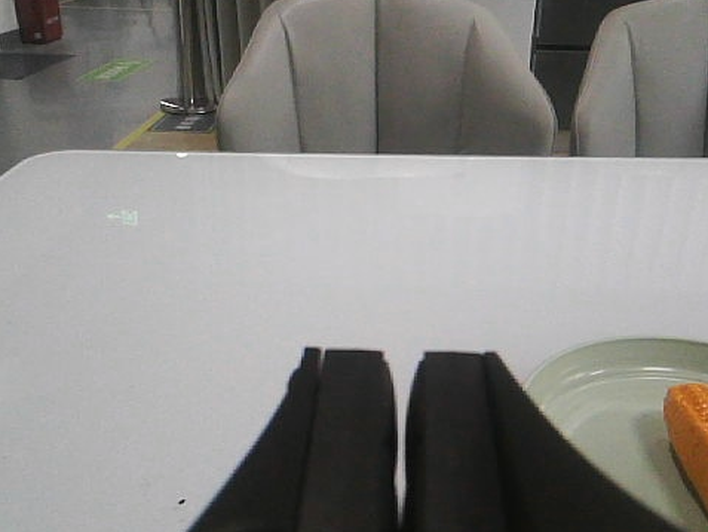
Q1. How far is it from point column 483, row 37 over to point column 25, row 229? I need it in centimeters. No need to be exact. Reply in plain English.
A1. From point column 483, row 37 to point column 25, row 229 it is 70 centimeters.

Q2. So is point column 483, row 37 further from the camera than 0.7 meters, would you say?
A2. Yes

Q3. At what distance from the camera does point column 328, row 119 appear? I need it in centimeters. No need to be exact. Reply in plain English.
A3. The camera sees point column 328, row 119 at a depth of 110 centimeters.

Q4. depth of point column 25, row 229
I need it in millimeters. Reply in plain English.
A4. Point column 25, row 229 is at a depth of 667 millimeters.

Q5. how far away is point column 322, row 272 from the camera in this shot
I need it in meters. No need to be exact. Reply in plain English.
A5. From the viewpoint of this photo, point column 322, row 272 is 0.59 meters away.

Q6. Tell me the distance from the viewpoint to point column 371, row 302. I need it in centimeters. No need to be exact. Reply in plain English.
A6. In this image, the depth of point column 371, row 302 is roughly 54 centimeters.

